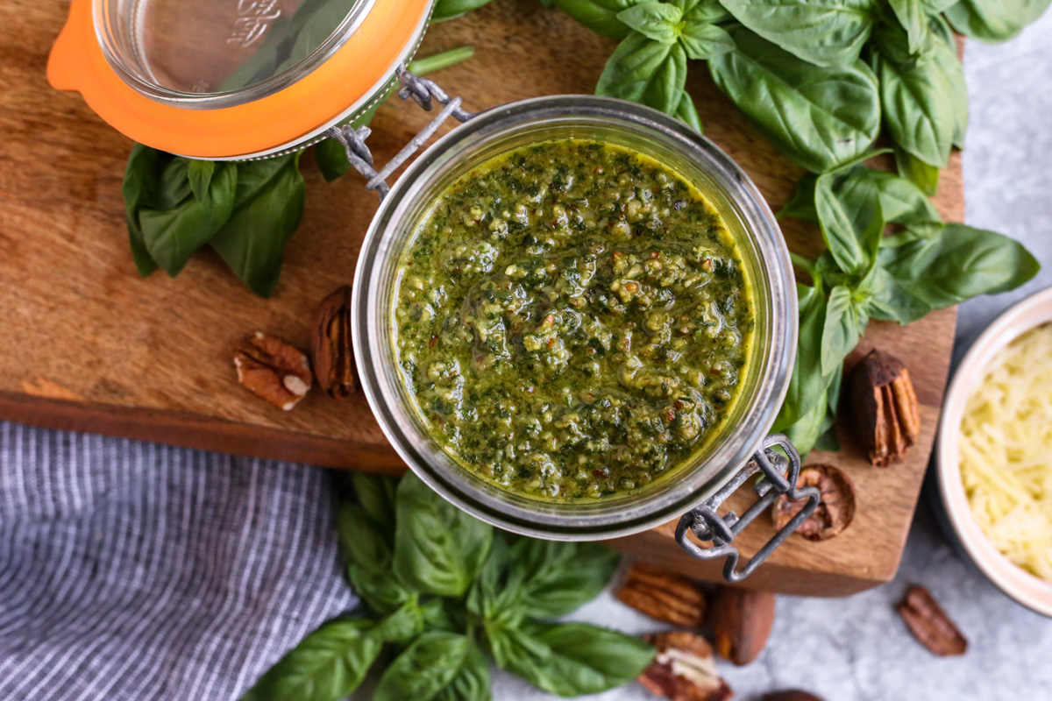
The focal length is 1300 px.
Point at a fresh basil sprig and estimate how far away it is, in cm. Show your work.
Location: (877, 278)
Edges: (774, 428), (936, 212)
Size in the image = √((936 - 774)² + (428 - 212)²) = 270 px
Physical size ≈ 7.0 cm
Distance = focal length · physical size / size in the image = 1300 · 7.0 / 270 = 33.7 cm
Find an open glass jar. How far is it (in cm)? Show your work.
Location: (761, 360)
Edges: (432, 146), (785, 533)
Size in the image = √((785 - 432)² + (533 - 146)²) = 524 px
Physical size ≈ 12.2 cm
Distance = focal length · physical size / size in the image = 1300 · 12.2 / 524 = 30.3 cm
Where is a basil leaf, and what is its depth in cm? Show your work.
Location: (801, 101)
Edges: (715, 57), (873, 138)
Size in the image = √((873 - 715)² + (138 - 57)²) = 178 px
Physical size ≈ 4.5 cm
Distance = focal length · physical size / size in the image = 1300 · 4.5 / 178 = 32.9 cm
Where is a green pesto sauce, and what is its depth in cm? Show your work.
Location: (572, 320)
Edges: (530, 146), (619, 493)
Size in the image = √((619 - 530)² + (493 - 146)²) = 358 px
Physical size ≈ 8.3 cm
Distance = focal length · physical size / size in the image = 1300 · 8.3 / 358 = 30.1 cm
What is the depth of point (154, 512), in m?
0.40
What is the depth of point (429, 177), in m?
0.30
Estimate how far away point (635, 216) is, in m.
0.30
